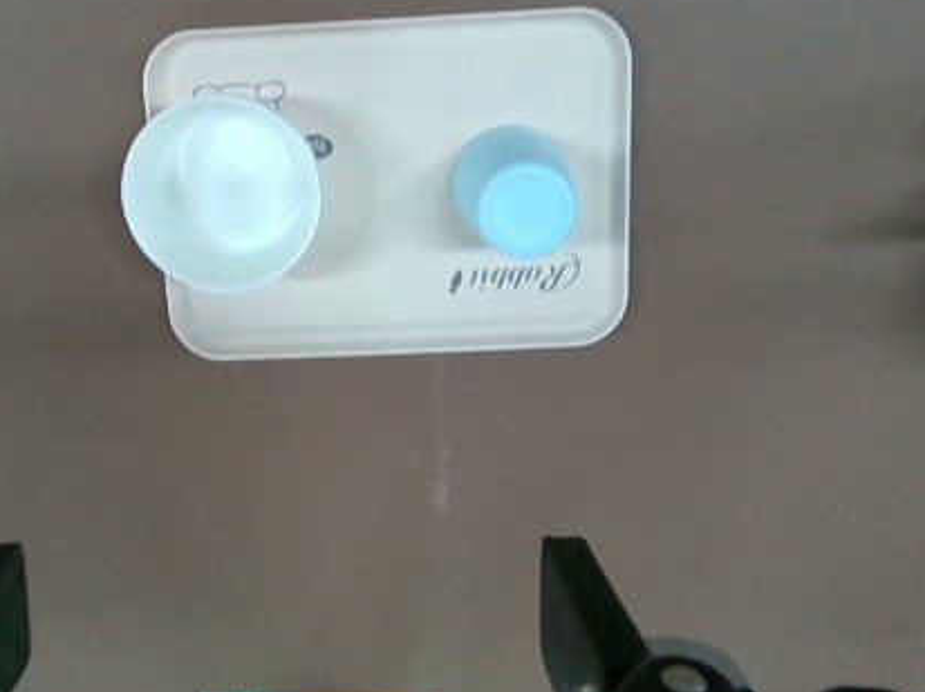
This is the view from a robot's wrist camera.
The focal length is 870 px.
Aligning the fingers with the light blue cup at pixel (511,189), as seen in the wrist camera, takes a vertical move of 5.5 centimeters up.
Distance from the claw tips to the tray at pixel (388,95) is estimated at 41.7 centimeters.
To line up with the light blue cup at pixel (511,189), the gripper must shift right.
Along where the gripper points, the separation between its tips and the light blue cup at pixel (511,189) is 31.6 centimeters.
